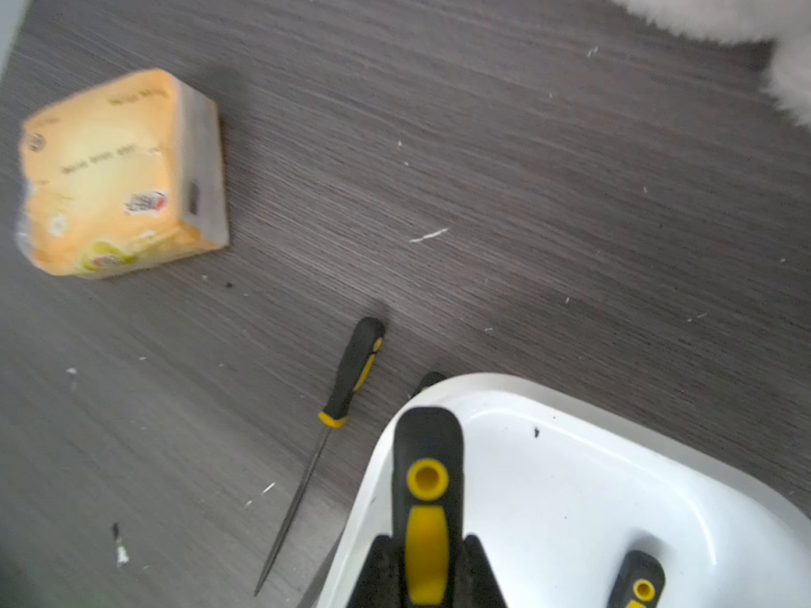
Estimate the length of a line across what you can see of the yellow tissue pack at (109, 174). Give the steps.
Physical size ≈ 12.7 cm
Edges: (27, 183), (222, 164)
Size in the image = √((222 - 27)² + (183 - 164)²) = 196 px
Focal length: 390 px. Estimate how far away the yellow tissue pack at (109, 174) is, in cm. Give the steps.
Depth = focal length · physical size / size in the image = 390 · 12.7 / 196 = 25.3 cm
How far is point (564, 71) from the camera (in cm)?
21.0
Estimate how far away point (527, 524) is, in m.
0.20
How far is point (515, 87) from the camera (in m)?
0.22
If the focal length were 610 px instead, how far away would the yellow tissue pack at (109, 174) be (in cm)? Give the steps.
Depth = focal length · physical size / size in the image = 610 · 12.7 / 196 = 39.5 cm
